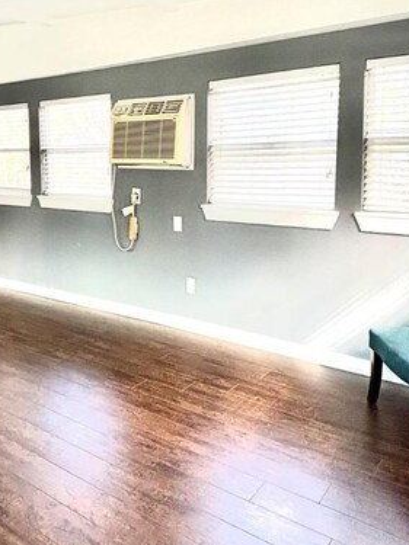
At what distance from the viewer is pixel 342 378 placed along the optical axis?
144 inches

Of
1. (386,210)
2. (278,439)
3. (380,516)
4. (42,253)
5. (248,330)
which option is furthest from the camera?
(42,253)

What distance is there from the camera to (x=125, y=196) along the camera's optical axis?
4.44m

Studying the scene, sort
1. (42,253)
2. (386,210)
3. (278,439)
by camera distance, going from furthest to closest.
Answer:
1. (42,253)
2. (386,210)
3. (278,439)

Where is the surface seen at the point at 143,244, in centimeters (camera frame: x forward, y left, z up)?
(444, 55, 27)

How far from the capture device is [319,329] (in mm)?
3821

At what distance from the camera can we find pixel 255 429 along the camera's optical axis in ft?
9.71

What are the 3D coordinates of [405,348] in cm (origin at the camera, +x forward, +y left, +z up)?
(290, -99, -35)

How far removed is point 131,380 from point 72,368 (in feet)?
1.50

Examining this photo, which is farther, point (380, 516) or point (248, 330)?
point (248, 330)

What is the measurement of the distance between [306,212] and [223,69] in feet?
4.05

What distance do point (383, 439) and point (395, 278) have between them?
3.40 feet

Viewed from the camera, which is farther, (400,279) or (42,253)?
(42,253)

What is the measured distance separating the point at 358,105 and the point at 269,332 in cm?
172

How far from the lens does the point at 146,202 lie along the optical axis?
4335 mm

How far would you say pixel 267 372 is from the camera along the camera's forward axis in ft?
12.0

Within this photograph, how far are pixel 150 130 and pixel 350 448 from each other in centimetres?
259

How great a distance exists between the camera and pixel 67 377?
3.44 m

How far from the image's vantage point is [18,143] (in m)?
5.11

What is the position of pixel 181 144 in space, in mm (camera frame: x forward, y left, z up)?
(3948, 198, 1030)

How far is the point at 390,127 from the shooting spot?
332 cm

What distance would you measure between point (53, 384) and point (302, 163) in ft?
7.36

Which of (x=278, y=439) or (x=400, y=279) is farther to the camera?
(x=400, y=279)
